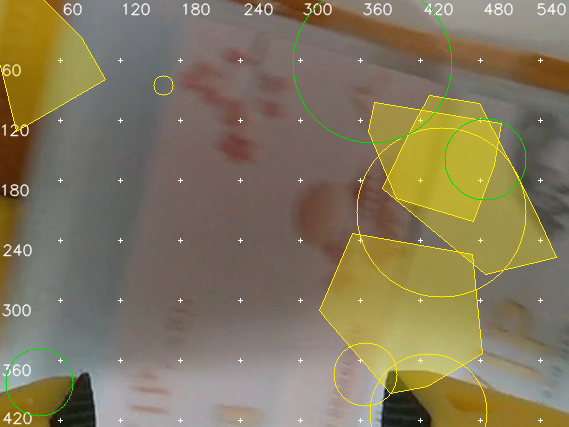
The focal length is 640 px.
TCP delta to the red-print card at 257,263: right by 4 millimetres, then up by 5 millimetres, then forward by 30 millimetres
